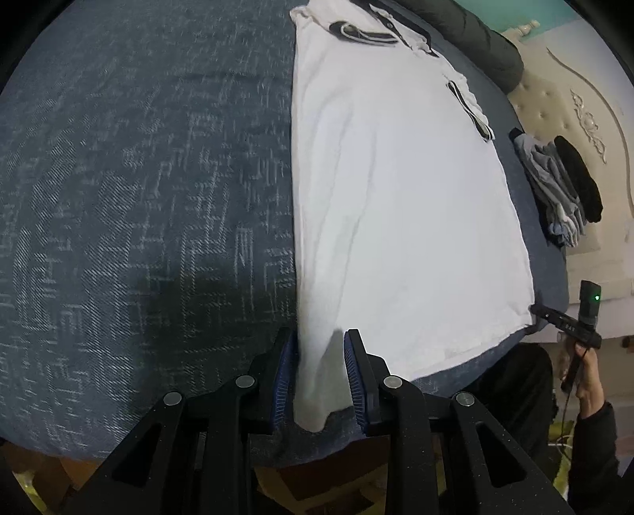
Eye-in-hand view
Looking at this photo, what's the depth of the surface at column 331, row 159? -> roughly 7.0 in
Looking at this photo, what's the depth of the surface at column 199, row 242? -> roughly 5.0 in
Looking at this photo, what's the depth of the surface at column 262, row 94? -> roughly 6.1 in
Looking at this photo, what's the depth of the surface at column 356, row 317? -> roughly 6.6 in
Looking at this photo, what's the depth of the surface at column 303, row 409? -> roughly 5.4 in
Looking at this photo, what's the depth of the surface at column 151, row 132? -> roughly 4.5 in
